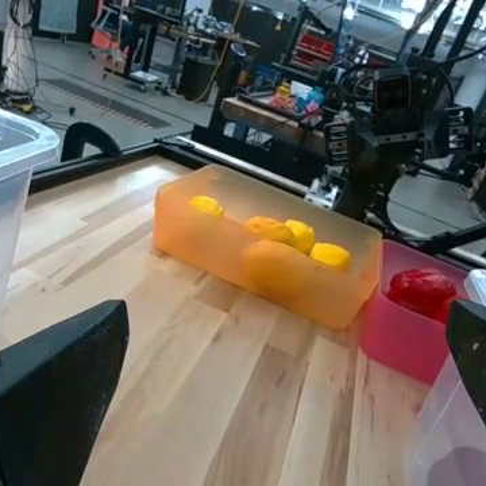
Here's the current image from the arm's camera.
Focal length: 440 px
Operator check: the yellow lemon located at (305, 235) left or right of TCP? right
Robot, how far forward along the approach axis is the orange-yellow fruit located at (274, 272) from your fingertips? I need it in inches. 12.8
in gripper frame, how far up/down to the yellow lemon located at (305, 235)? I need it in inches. down 4.7
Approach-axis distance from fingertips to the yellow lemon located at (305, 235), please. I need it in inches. 16.7
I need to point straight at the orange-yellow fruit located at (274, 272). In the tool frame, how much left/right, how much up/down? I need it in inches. right 0.5 / down 5.0
